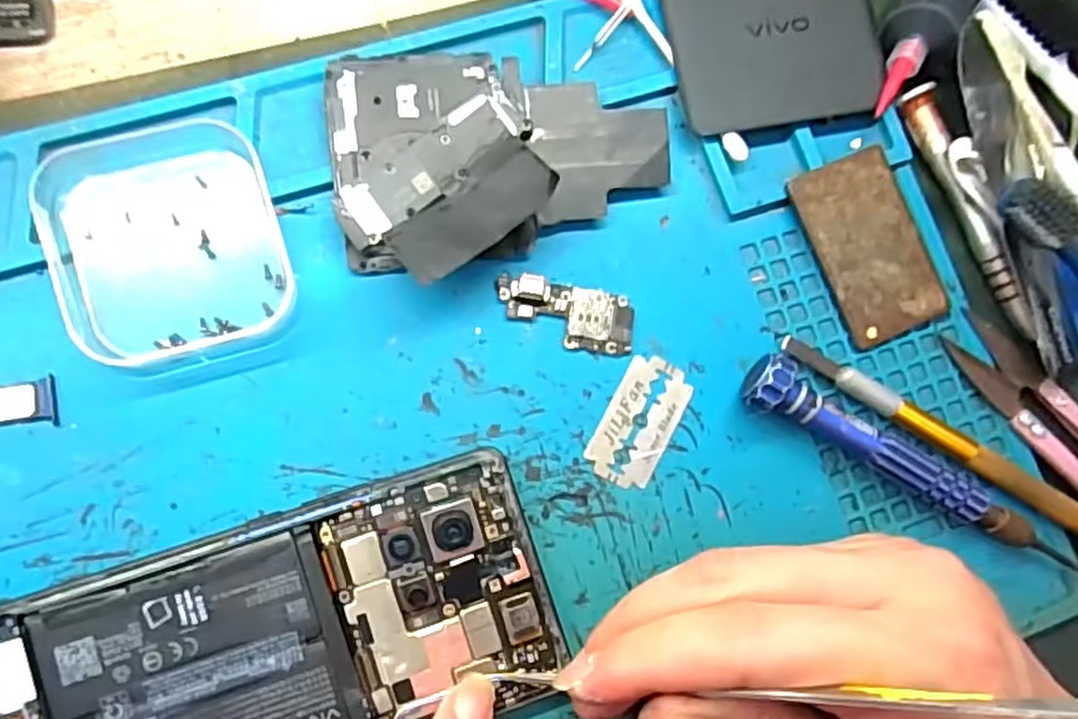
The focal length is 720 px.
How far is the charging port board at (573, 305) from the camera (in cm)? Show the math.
Edges: (498, 298), (633, 330)
Actual span ≈ 4.4 cm
Span in pixels = √((633 − 498)² + (330 − 298)²) = 139 px
Depth = focal length × actual span ÷ span in pixels = 720 × 4.4 ÷ 139 = 22.8 cm
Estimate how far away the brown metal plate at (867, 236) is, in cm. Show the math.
Edges: (831, 163), (906, 334)
Actual span ≈ 6.2 cm
Span in pixels = √((906 − 831)² + (334 − 163)²) = 187 px
Depth = focal length × actual span ÷ span in pixels = 720 × 6.2 ÷ 187 = 23.9 cm
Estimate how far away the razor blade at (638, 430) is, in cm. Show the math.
Edges: (669, 363), (607, 482)
Actual span ≈ 4.2 cm
Span in pixels = √((669 − 607)² + (482 − 363)²) = 134 px
Depth = focal length × actual span ÷ span in pixels = 720 × 4.2 ÷ 134 = 22.6 cm
